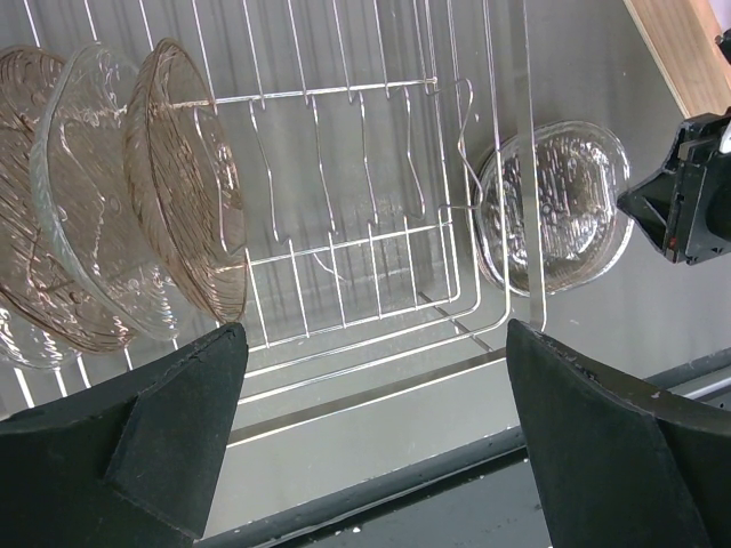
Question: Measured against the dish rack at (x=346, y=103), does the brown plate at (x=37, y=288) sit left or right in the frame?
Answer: Left

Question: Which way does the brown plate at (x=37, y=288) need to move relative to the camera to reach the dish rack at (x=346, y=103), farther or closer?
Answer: Farther

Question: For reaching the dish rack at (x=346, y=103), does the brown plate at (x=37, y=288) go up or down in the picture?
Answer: Up

